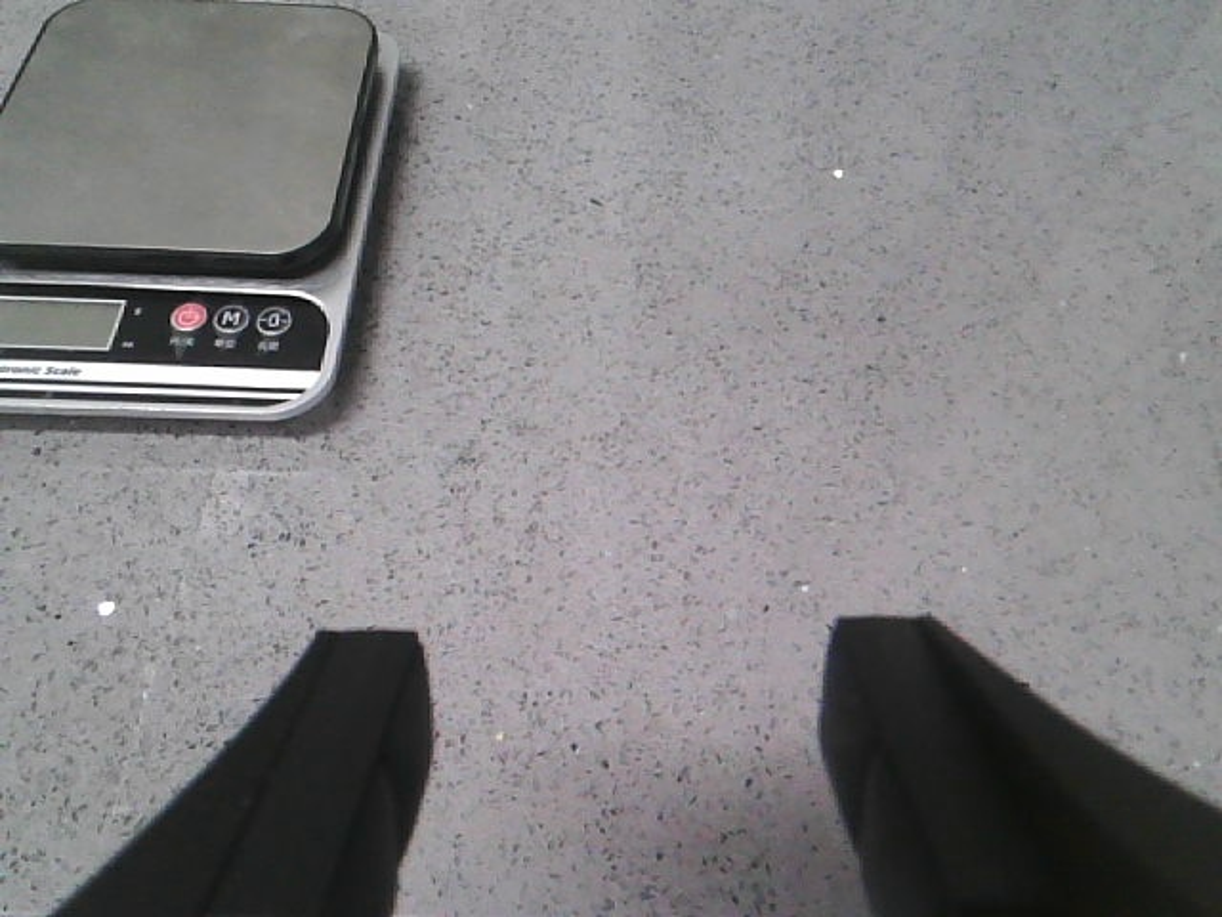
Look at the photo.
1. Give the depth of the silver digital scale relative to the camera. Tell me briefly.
In this image, the depth of the silver digital scale is roughly 34.5 centimeters.
